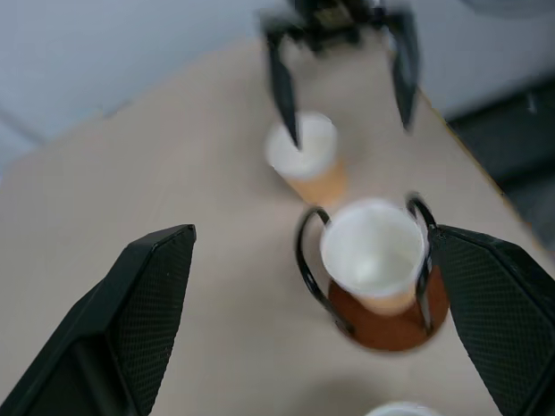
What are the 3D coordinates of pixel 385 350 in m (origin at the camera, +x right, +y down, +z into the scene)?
(0.091, 0.120, 0.293)

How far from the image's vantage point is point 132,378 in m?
0.06

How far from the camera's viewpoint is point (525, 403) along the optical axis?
0.214ft

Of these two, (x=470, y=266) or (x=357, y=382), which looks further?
(x=357, y=382)

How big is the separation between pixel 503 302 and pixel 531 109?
117.5cm

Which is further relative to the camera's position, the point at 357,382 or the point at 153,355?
the point at 357,382

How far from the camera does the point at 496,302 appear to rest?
2.88 inches

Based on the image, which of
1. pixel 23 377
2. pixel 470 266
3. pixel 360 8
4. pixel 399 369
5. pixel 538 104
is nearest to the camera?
pixel 23 377

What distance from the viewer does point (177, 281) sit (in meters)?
0.09

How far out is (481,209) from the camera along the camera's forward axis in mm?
326

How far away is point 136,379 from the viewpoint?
0.215 ft

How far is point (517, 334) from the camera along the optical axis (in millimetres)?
67

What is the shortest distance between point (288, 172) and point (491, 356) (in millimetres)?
260

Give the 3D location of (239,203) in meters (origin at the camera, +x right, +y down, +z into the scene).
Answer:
(-0.046, -0.006, 0.435)

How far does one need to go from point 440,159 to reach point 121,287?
365 mm

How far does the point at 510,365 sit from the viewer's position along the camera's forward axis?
0.07 meters

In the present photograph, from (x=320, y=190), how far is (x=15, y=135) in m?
0.86

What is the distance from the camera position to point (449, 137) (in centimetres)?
37.2

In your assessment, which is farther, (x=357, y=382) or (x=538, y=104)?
(x=538, y=104)

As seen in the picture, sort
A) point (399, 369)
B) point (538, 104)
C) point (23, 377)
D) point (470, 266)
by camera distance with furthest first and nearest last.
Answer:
point (538, 104), point (399, 369), point (470, 266), point (23, 377)

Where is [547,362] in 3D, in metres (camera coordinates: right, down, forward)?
(0.047, 0.027, 0.061)

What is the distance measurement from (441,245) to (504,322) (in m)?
0.03

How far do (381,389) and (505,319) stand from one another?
250mm
